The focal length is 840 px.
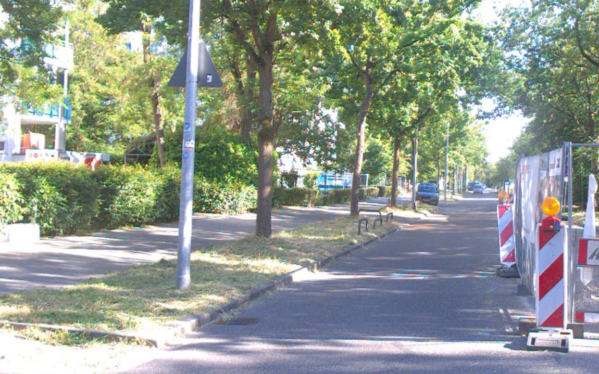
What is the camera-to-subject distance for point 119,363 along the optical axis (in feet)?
25.9

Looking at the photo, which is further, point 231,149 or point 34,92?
point 231,149

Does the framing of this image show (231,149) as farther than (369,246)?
Yes

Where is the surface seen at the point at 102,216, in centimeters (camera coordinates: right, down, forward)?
(-504, 73, 2219)

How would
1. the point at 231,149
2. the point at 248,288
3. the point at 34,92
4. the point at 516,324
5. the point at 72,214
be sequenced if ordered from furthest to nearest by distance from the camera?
the point at 231,149, the point at 34,92, the point at 72,214, the point at 248,288, the point at 516,324

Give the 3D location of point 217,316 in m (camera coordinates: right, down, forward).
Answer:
(-0.99, 1.51, 10.42)

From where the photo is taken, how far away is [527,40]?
46.1 meters

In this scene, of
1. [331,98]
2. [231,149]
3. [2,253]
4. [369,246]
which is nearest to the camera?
[2,253]

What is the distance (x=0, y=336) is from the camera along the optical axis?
346 inches

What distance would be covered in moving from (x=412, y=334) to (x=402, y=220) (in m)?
27.6

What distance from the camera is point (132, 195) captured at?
74.5ft

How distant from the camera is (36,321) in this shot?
906cm

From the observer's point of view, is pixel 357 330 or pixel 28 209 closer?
pixel 357 330

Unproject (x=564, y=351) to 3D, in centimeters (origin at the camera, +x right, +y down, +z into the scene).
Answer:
(253, 150, 788)

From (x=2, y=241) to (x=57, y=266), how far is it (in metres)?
3.54

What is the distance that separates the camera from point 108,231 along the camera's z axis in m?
22.2

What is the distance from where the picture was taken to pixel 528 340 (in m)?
8.51

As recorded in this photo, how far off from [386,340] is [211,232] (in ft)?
50.2

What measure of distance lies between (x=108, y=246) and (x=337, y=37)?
7424 mm

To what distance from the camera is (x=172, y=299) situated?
11.1 metres

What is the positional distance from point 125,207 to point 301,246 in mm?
6243

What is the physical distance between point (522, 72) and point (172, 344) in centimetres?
4145

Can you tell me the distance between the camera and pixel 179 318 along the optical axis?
383 inches
